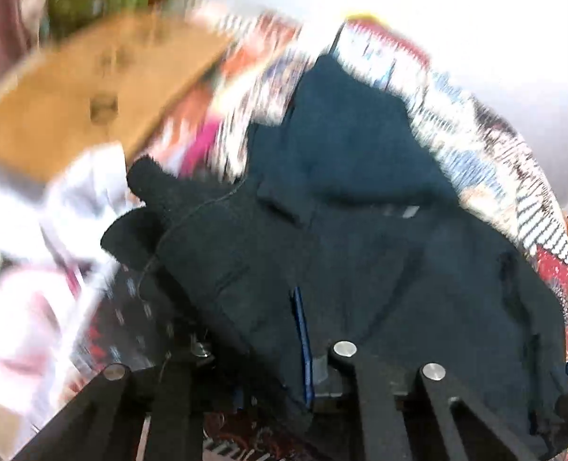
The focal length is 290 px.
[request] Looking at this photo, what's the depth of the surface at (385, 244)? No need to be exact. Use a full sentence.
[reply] Along the camera's viewing axis, the surface at (385, 244) is 21 cm out.
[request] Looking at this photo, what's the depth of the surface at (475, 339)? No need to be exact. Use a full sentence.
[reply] Along the camera's viewing axis, the surface at (475, 339) is 14 cm out.
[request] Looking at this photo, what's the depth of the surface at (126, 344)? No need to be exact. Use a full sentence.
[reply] Along the camera's viewing axis, the surface at (126, 344) is 17 cm out.
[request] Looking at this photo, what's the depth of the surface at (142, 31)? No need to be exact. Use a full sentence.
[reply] Along the camera's viewing axis, the surface at (142, 31) is 47 cm out.
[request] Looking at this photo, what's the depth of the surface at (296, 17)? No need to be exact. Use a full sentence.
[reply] Along the camera's viewing axis, the surface at (296, 17) is 116 cm out.
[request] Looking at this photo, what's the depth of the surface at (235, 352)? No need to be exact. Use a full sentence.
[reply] Along the camera's viewing axis, the surface at (235, 352) is 8 cm out.
